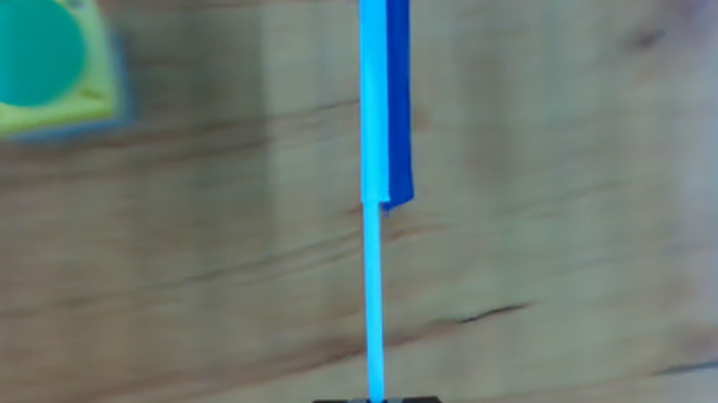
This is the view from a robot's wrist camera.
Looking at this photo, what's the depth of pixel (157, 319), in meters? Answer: about 0.508 meters
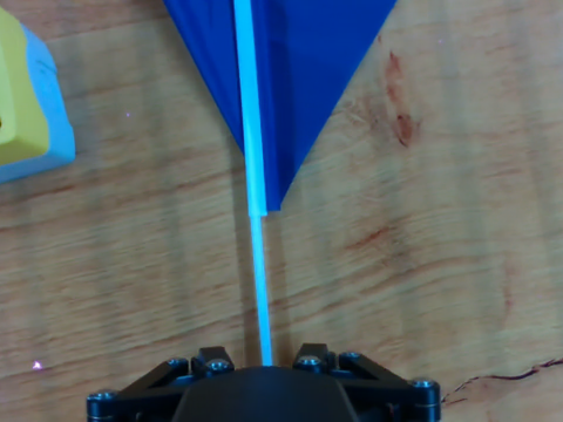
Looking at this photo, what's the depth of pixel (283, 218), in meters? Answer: about 0.286 meters
